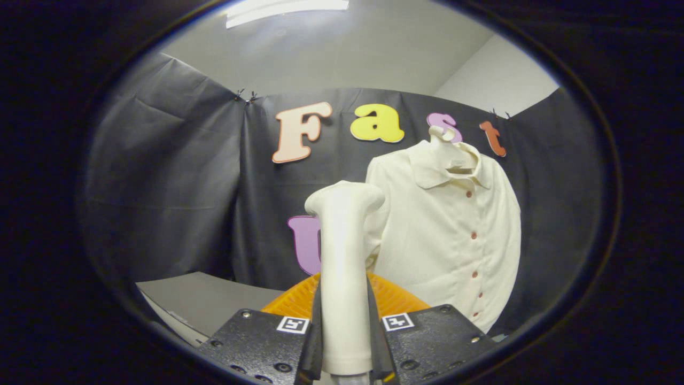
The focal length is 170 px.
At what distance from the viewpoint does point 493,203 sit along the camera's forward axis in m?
0.300

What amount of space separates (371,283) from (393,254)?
0.573 feet

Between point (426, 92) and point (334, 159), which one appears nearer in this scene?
point (334, 159)

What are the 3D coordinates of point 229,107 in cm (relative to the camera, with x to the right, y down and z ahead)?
(-56.4, -51.5, 59.5)

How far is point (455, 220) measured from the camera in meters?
0.287

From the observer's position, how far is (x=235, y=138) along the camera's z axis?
63.8cm

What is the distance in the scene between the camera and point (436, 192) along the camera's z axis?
304 millimetres

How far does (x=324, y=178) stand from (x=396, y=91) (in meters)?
0.735

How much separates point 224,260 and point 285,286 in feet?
0.941

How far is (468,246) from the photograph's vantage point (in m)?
0.270

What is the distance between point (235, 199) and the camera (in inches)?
23.77

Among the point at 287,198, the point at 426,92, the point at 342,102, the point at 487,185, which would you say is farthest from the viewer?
the point at 426,92

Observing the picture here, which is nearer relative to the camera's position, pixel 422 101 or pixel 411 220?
pixel 411 220

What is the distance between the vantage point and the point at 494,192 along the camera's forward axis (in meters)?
0.309

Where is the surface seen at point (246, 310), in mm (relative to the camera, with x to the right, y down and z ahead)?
(-52, 67, 62)

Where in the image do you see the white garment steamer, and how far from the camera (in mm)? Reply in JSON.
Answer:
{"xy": [343, 256], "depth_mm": 120}

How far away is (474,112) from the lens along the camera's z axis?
0.777 meters

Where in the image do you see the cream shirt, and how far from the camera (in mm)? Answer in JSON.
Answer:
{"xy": [454, 235], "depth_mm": 279}

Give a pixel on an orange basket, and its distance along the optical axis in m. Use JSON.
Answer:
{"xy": [393, 299], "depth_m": 0.092}

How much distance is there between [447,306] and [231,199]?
71.9cm
